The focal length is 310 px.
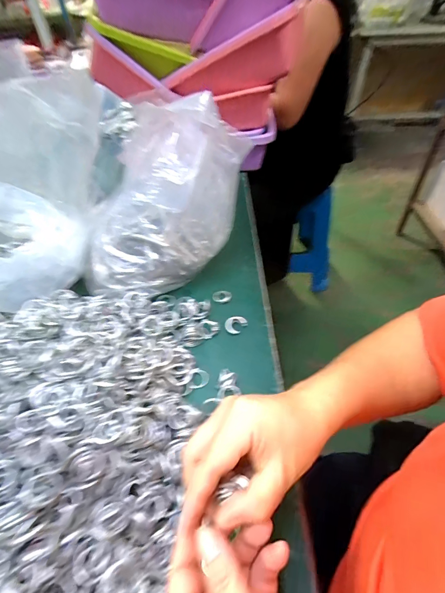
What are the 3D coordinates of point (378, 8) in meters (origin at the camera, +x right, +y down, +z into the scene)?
(0.505, -0.934, 1.010)

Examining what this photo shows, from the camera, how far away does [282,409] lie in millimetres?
220

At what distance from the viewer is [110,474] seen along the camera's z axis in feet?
0.906

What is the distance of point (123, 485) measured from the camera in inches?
10.88

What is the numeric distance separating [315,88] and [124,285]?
0.810 meters

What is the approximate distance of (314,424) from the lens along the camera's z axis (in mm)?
226

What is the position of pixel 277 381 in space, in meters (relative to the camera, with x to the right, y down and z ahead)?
(0.065, 0.098, 0.363)

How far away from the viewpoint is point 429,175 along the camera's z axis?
141.1 centimetres

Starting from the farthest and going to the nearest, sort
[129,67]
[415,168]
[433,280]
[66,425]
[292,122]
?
[415,168] → [433,280] → [292,122] → [129,67] → [66,425]

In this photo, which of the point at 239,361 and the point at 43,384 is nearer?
the point at 43,384

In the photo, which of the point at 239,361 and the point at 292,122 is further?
the point at 292,122

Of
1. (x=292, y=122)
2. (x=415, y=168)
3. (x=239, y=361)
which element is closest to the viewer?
(x=239, y=361)

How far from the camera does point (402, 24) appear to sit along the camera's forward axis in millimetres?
1055

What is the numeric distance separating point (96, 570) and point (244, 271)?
385mm

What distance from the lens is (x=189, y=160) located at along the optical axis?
42.3 cm

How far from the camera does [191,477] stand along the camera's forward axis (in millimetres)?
205

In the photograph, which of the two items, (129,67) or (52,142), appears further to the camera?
(129,67)

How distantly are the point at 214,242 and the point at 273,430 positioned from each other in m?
0.322

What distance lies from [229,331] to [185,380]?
0.289 ft

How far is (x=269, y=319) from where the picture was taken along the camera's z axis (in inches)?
16.84

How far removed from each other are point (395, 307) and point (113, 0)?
4.275ft

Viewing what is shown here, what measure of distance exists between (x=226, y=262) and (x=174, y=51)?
0.386m

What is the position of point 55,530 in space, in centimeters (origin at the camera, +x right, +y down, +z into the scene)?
(-12.4, 17.4, 23.2)
